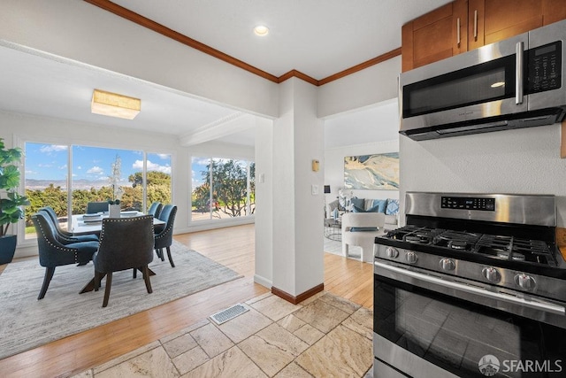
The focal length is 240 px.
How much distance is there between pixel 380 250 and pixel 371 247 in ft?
9.11

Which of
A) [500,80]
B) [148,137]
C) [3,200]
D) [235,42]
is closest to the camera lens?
[500,80]

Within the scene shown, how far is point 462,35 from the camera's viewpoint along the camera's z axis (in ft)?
5.16

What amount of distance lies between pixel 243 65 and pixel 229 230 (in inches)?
208

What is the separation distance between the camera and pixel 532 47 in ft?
4.12

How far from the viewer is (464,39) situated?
61.8 inches

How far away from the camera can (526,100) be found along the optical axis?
4.13ft

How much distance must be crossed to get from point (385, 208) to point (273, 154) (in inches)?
187

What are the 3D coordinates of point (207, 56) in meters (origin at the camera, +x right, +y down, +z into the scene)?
(-0.68, -1.20, 2.17)

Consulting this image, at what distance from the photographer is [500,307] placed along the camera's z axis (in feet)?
3.55

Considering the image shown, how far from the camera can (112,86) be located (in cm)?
312

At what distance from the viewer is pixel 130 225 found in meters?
2.65

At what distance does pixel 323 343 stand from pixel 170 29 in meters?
2.80

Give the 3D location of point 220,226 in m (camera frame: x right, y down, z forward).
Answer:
(-1.92, 1.14, 7.38)

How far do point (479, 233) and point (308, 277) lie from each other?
5.68ft

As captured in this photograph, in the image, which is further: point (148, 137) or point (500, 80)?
point (148, 137)

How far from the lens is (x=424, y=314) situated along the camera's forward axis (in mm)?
1312

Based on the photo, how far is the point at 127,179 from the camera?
5785 mm

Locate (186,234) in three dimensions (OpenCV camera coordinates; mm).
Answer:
(-2622, 1221, 6496)

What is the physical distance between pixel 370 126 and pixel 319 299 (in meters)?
4.03

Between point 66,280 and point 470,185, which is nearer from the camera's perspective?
point 470,185

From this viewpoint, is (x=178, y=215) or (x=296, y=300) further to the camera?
(x=178, y=215)

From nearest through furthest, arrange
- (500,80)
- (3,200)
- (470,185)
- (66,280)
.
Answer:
(500,80) < (470,185) < (66,280) < (3,200)
